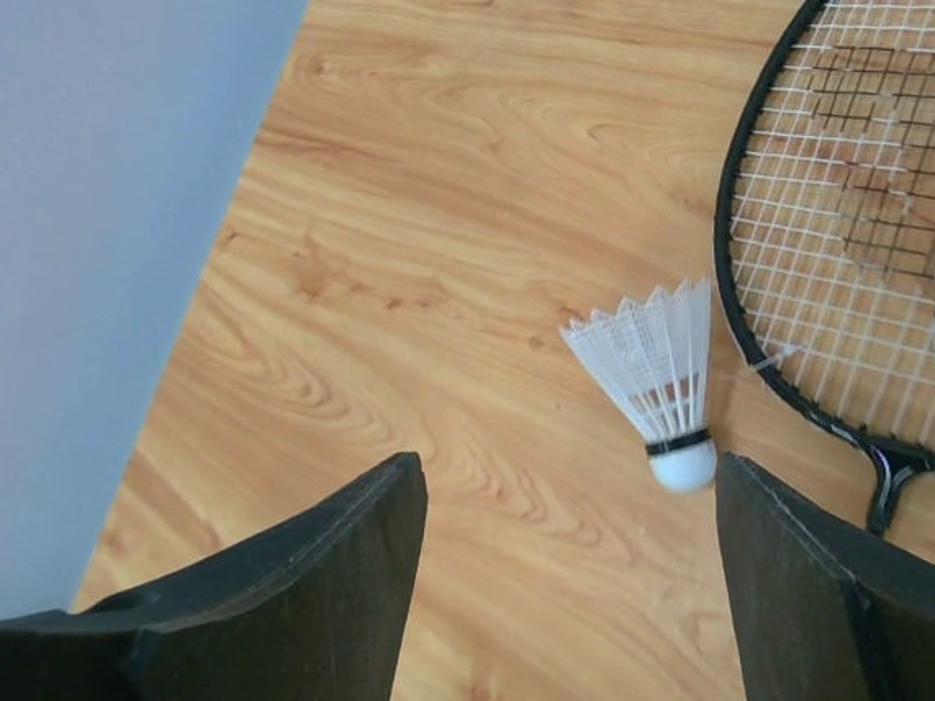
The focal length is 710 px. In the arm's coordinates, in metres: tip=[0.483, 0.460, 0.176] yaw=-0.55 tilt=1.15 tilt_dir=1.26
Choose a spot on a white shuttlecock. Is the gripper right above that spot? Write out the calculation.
White shuttlecock: at (641, 344)
Spot straight below the gripper: (738, 507)
Offset right in the picture ≈ -0.021 m
Offset up in the picture ≈ 0.059 m
Picture right, in the arm's axes = (cos(yaw), sin(yaw)) = (cos(-0.55), sin(-0.55)) = (0.853, -0.523)
Picture up, in the arm's axes = (-sin(yaw), cos(yaw)) = (0.523, 0.853)
Move = offset right × picture right + offset up × picture up = -0.021 × (0.853, -0.523) + 0.059 × (0.523, 0.853) = (0.013, 0.061) m
New position = tip + move = (0.483, 0.460) + (0.013, 0.061) = (0.496, 0.521) m
Distance to move = √(0.013² + 0.061²) = 0.062 m
Lined up (within 0.02 m)? 0.062 ≥ 0.02, so no
